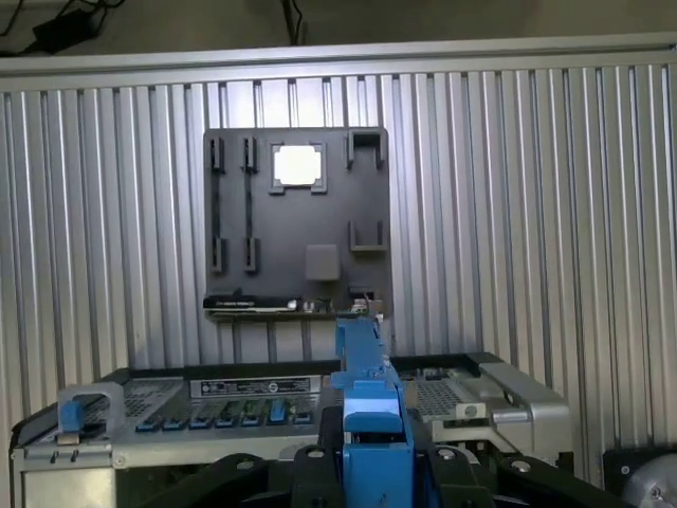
Depth to pixel (x=255, y=316), please. 18.1 inches
From the camera's point of view, how much farther is pixel (x=31, y=41) than pixel (x=567, y=156)? 32.4 inches
Between pixel (x=239, y=474) and pixel (x=531, y=73), which is nearer the lens? Pixel (x=239, y=474)
Find the real distance, not the image one, between pixel (x=567, y=156) and pixel (x=269, y=140). 13.5 inches
How far off is pixel (x=269, y=140) from whoever took this picture? 18.0 inches
How far from the camera would you say pixel (x=175, y=135) is? 18.4 inches
What is the true 3D distance from pixel (x=175, y=135) to pixel (x=255, y=316)? 8.8 inches
